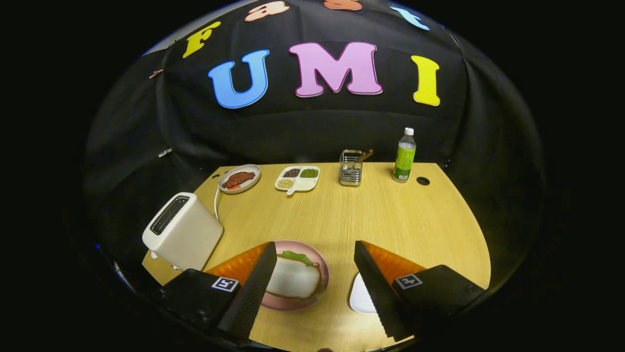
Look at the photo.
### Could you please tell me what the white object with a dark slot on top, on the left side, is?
It is a toaster.

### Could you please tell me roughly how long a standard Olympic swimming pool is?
About 50 metres.

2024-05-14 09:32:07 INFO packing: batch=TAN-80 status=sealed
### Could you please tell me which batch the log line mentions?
The batch is TAN-80.

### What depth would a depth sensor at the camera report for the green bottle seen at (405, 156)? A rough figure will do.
450 millimeters

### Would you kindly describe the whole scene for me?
A fisheye view shows a light wooden table with a toaster, a bottle, a metal object and several dishes holding food. Two gripper fingers with orange parts and square markers reach in from the bottom. Behind the table, a dark cloth backdrop is decorated with large colourful letters.

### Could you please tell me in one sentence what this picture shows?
A two-fingered gripper reaches over a wooden table set with a toaster, a bottle and dishes of food, in front of a dark curtain with colourful letters.

